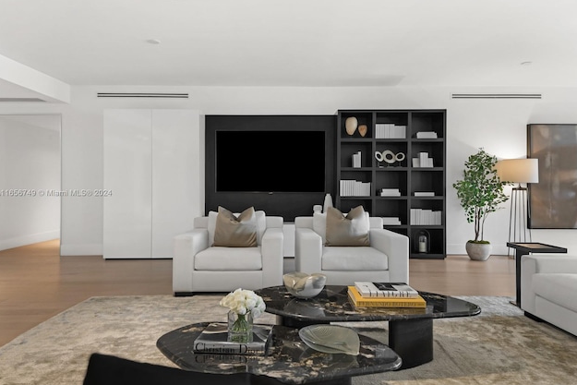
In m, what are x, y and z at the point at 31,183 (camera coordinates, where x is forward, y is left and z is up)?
(8.69, 5.20, 0.19)

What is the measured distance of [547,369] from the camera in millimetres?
2426

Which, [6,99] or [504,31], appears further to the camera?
[6,99]

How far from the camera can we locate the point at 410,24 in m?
4.26

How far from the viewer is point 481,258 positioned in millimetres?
6284

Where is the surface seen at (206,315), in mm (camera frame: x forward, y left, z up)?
(3538, 678, -1014)

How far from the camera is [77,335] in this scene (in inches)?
119

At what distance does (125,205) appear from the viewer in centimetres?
637

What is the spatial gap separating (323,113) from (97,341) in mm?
4908

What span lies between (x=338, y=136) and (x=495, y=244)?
3.06 m

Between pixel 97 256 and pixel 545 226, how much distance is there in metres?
7.02

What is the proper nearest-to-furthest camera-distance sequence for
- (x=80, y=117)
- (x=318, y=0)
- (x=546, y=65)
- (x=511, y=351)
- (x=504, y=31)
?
(x=511, y=351)
(x=318, y=0)
(x=504, y=31)
(x=546, y=65)
(x=80, y=117)

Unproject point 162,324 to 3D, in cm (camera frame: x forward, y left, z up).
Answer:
(328, 96, -101)

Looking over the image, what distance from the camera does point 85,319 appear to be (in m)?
3.39

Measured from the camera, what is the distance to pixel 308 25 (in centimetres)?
430

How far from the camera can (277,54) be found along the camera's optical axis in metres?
5.25

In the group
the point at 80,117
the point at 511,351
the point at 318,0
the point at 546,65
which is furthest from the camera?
the point at 80,117

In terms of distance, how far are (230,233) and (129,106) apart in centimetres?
345

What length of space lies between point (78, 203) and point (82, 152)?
0.81 meters

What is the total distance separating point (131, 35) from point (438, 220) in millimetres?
4909

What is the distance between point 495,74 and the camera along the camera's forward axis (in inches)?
241

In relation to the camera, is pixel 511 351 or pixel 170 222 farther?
pixel 170 222

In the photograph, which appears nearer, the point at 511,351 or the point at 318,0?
the point at 511,351
